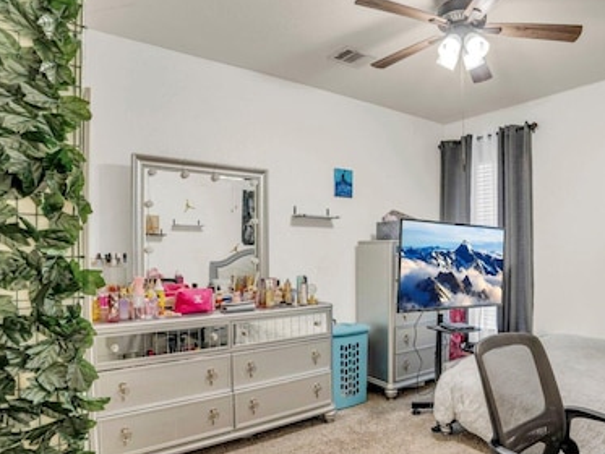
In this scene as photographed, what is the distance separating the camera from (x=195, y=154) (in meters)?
3.44

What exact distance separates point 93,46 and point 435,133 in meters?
3.25

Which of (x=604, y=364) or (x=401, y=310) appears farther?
(x=401, y=310)

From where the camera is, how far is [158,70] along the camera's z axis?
3350mm

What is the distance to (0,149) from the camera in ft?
2.53

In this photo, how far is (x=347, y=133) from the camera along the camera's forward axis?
4.11 meters

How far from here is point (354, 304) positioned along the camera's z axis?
4007 mm

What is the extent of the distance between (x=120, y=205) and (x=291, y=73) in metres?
1.68

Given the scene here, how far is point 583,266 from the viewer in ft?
10.9

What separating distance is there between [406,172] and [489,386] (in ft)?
11.2

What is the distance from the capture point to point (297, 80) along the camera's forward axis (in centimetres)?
380

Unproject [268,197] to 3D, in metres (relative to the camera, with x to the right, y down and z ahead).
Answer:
(-0.24, -0.23, 3.64)

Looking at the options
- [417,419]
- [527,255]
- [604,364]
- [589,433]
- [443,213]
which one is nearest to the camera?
[589,433]

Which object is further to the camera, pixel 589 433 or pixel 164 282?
pixel 164 282

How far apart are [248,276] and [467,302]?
1844 millimetres

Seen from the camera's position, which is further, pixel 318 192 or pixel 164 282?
pixel 318 192

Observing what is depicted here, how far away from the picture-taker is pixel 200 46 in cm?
330

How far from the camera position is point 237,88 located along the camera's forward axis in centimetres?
362

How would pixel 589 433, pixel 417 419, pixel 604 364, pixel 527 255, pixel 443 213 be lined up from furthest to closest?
pixel 443 213, pixel 527 255, pixel 417 419, pixel 604 364, pixel 589 433

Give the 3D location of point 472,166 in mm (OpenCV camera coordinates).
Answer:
(1875, -659, 4333)

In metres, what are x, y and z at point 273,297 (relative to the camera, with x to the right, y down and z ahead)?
(-0.19, 0.56, 3.30)

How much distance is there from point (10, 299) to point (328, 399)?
2751mm

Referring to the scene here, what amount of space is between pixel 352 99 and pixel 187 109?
156cm
